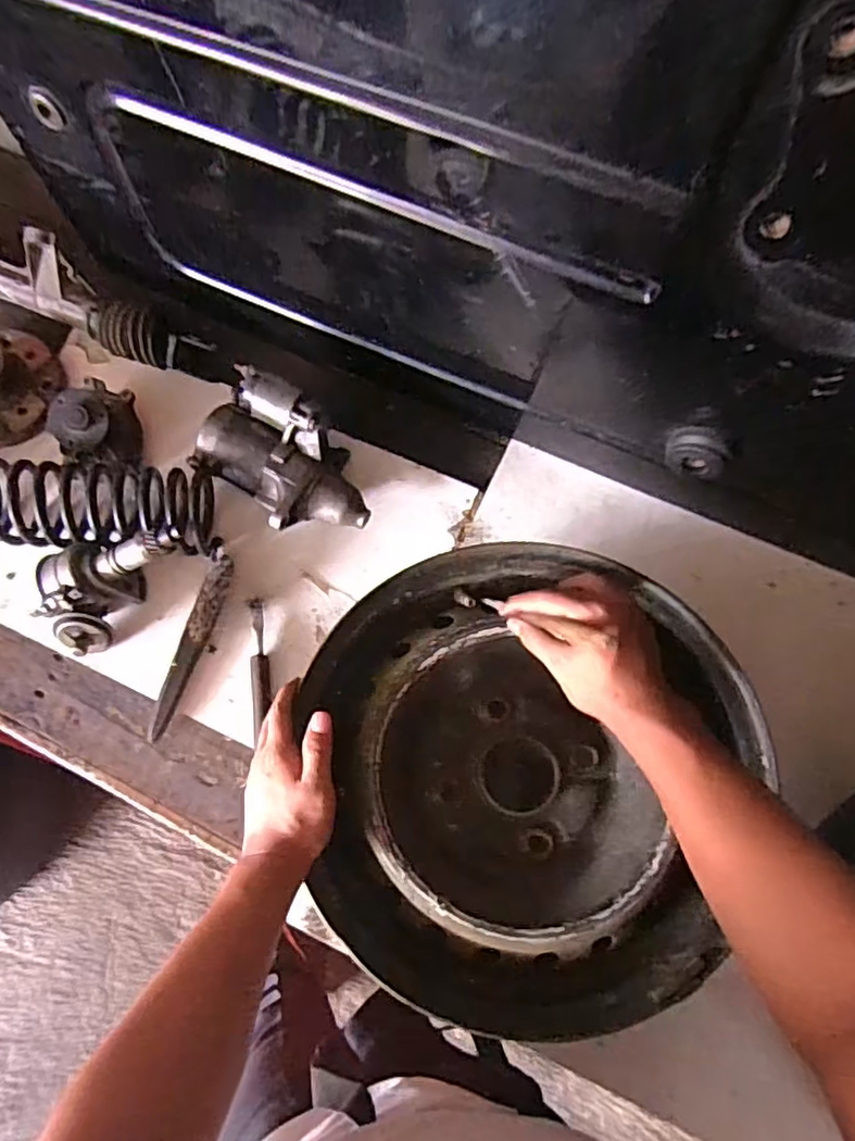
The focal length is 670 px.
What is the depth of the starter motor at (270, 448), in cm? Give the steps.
Endpoints: (220, 405), (364, 527)
Real span ~ 20.1 cm
Apparent span = sqrt((364 - 220)**2 + (527 - 405)**2) = 189 px
Depth = focal length * real span / apparent span = 670 * 20.1 / 189 = 71.3 cm
